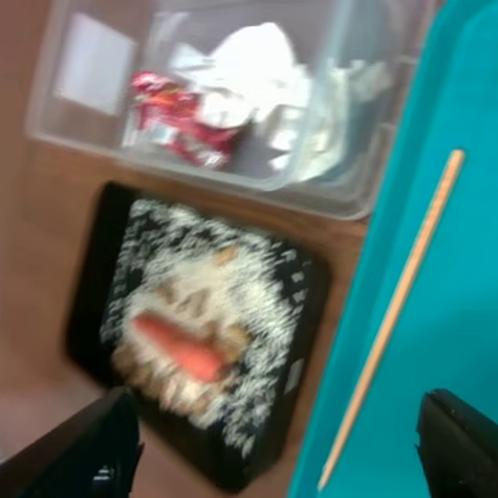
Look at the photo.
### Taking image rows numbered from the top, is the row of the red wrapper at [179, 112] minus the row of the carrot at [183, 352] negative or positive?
negative

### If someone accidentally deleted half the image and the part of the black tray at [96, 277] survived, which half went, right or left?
right

